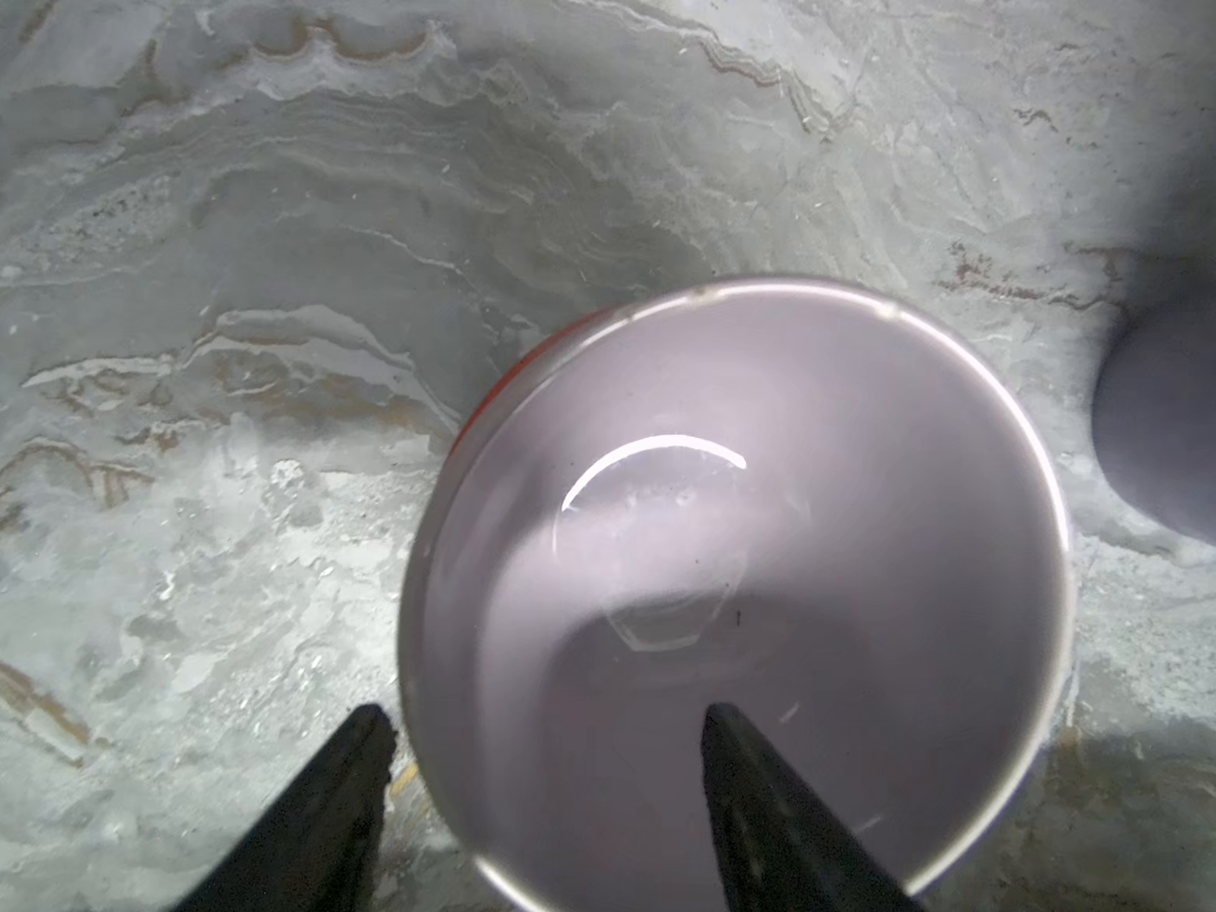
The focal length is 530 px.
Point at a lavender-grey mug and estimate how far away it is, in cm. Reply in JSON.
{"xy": [746, 503], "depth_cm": 13.4}
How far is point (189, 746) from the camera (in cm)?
16.5
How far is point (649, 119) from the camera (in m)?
0.159
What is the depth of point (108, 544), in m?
0.158
